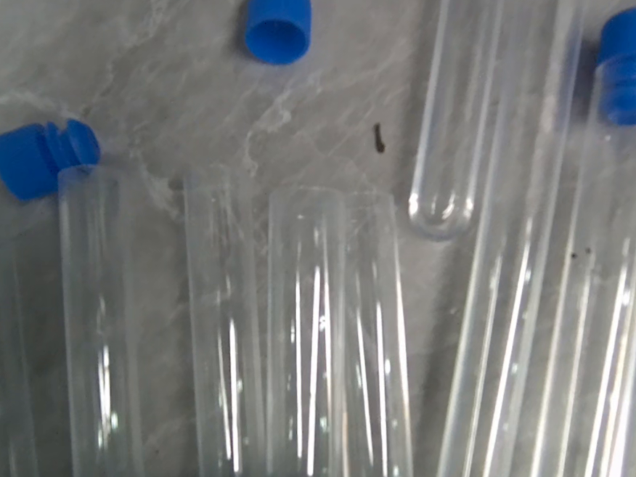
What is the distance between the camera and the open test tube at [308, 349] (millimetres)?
114 mm
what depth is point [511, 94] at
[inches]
4.7 in
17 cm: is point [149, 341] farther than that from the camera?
No
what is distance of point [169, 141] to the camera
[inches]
4.9 in
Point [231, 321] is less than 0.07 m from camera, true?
No
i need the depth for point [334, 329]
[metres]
0.114 m
